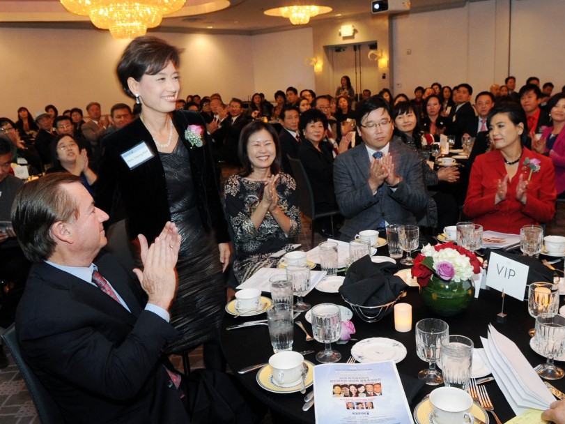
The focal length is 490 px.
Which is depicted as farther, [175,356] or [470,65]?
[470,65]

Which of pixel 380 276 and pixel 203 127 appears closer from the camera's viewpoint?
pixel 380 276

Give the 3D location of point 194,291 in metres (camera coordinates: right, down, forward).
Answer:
(-0.44, 0.40, 2.46)

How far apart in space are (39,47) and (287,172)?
12718 millimetres

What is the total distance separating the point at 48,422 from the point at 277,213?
167 cm

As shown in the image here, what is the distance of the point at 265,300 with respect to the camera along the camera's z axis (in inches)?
78.9

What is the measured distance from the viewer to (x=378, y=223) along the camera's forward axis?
3.10 m

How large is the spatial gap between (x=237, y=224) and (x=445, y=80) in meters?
13.0

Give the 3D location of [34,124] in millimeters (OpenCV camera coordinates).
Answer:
(-6192, -2187, 12518)

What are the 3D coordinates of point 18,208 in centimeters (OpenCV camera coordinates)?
(-82, -1, 155)

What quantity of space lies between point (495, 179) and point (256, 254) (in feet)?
5.35

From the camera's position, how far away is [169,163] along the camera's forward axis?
2378 millimetres

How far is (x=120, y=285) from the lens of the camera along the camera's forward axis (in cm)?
190

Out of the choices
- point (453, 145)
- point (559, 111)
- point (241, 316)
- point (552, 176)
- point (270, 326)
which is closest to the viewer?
point (270, 326)

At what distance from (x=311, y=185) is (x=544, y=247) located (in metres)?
2.71

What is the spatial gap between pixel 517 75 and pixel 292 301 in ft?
44.3

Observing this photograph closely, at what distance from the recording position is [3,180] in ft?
12.4

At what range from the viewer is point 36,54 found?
13654 millimetres

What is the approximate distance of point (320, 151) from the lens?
5022mm

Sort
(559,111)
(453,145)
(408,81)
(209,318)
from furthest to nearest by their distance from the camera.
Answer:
(408,81)
(453,145)
(559,111)
(209,318)

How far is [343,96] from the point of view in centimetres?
1076

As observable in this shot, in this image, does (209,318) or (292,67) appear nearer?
(209,318)

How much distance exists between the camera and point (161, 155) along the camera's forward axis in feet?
7.75
